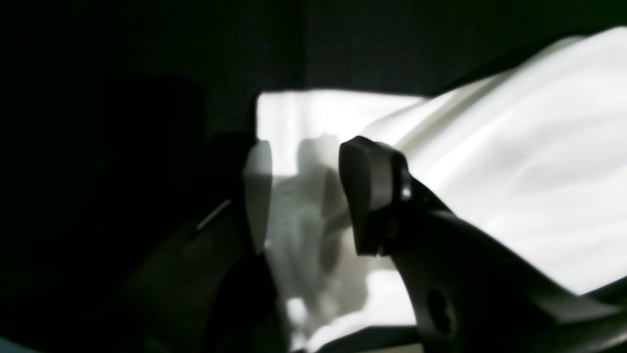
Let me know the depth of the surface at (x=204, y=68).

0.133m

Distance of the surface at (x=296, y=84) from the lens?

0.140m

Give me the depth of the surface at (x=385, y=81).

0.148m

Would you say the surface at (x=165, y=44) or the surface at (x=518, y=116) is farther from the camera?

the surface at (x=518, y=116)

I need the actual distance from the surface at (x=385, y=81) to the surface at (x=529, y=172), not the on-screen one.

0.099m

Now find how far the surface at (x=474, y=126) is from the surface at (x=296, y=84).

0.100m

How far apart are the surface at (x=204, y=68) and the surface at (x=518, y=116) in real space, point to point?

0.173m

